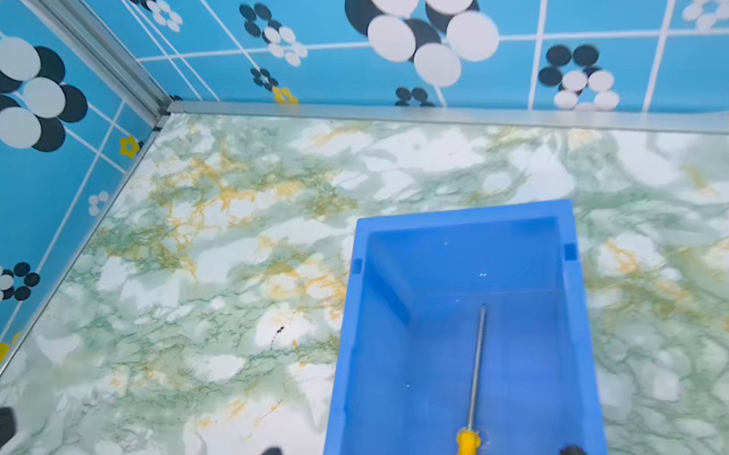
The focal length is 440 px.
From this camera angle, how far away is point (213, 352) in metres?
0.428

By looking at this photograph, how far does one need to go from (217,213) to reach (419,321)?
272 mm

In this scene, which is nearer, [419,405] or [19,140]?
[419,405]

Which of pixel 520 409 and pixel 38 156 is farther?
pixel 38 156

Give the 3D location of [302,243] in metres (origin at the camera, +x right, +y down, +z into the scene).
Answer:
(-0.061, 0.015, 0.458)

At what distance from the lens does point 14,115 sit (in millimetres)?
576

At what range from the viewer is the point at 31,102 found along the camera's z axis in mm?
589

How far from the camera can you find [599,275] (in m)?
0.349

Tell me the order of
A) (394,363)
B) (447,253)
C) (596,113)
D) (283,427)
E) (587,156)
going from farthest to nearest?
(596,113) → (587,156) → (283,427) → (394,363) → (447,253)

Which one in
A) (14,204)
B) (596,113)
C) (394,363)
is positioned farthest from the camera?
(14,204)

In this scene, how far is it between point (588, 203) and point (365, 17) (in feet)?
0.929

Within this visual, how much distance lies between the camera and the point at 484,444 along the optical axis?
31.5 centimetres

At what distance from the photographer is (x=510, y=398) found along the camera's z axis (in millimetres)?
324

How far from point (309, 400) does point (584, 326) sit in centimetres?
23.5

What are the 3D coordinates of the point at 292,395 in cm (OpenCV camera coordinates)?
(-5.9, 13.4, 38.2)

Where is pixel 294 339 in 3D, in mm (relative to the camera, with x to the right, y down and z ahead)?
(-61, 95, 407)

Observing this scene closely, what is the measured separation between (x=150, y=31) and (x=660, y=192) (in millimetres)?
613

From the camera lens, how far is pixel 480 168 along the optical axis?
17.22 inches

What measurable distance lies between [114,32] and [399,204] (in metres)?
0.458

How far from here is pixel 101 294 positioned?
511mm

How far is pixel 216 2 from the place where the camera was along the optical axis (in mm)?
510

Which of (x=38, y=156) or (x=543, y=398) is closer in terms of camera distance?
(x=543, y=398)

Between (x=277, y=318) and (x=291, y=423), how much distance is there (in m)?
0.091
